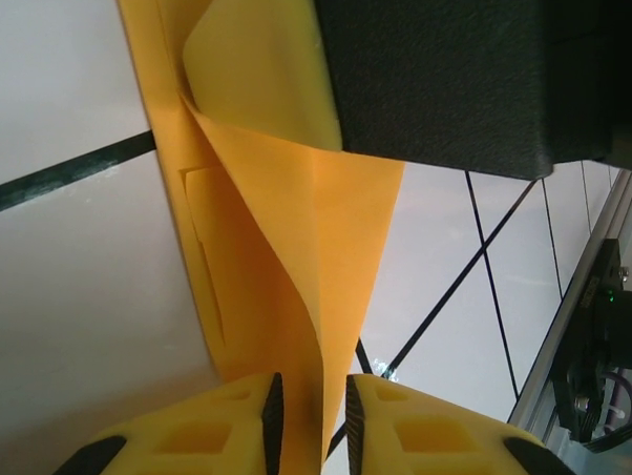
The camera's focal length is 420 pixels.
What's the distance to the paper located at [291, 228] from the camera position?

Approx. 10.4 cm

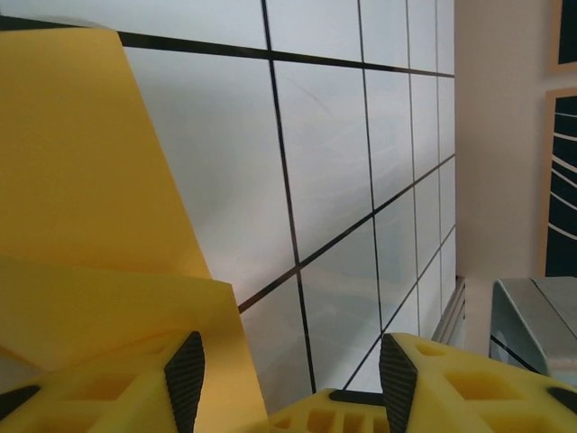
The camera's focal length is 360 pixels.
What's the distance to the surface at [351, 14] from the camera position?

Approx. 21.3 cm

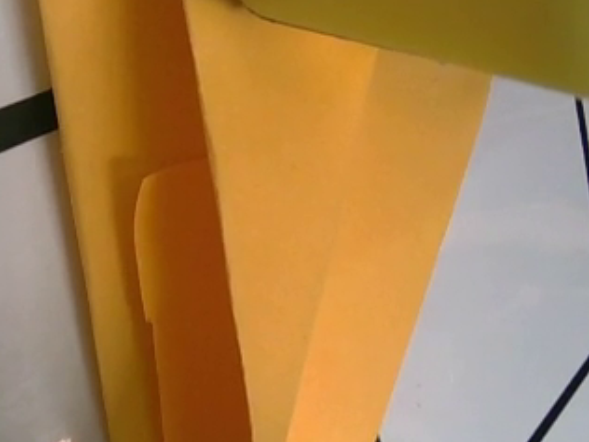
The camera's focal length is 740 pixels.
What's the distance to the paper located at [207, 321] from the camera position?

Approx. 8.4 cm

